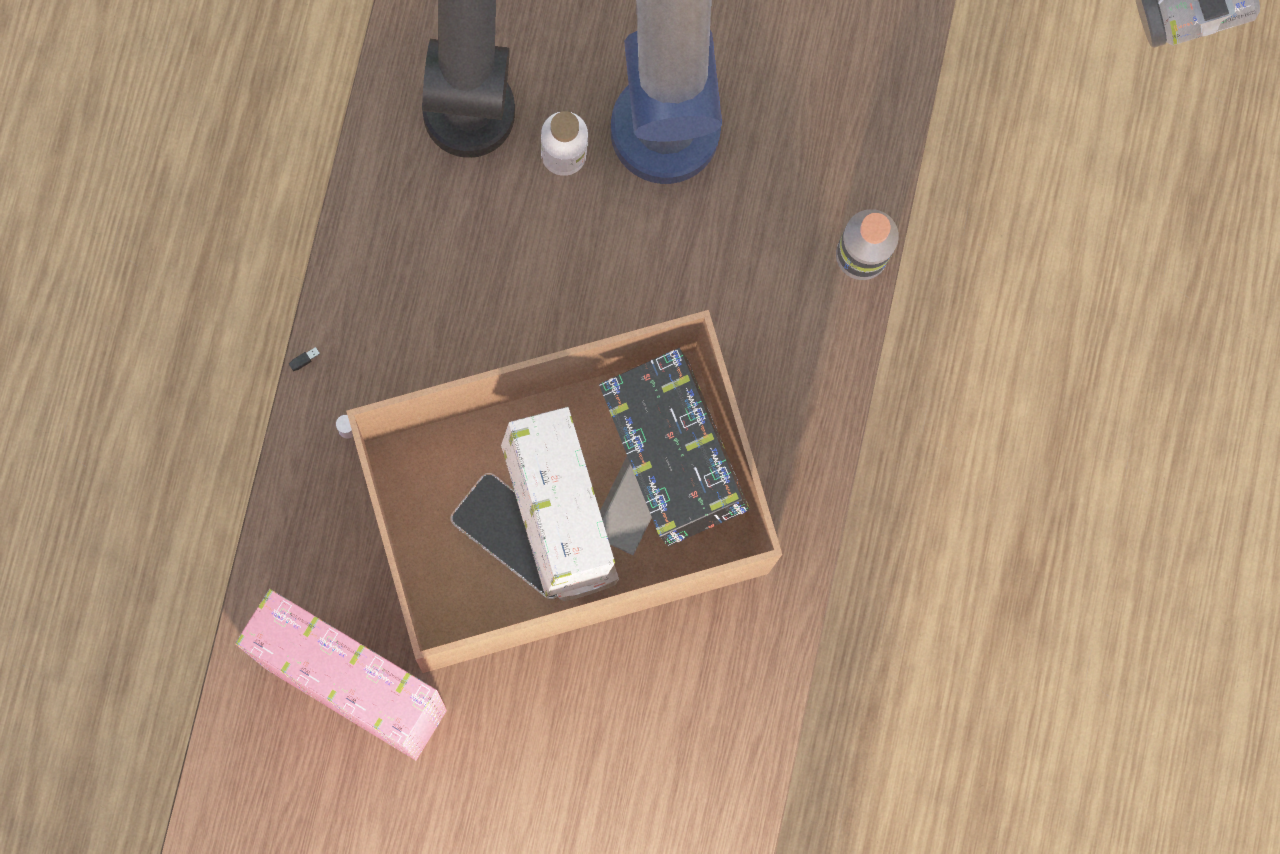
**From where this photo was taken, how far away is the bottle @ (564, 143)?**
~2.88 m

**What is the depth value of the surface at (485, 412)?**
~2.92 m

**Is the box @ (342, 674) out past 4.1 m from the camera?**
No

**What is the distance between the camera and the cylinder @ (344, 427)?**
~2.88 m

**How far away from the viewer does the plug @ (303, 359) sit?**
~2.92 m

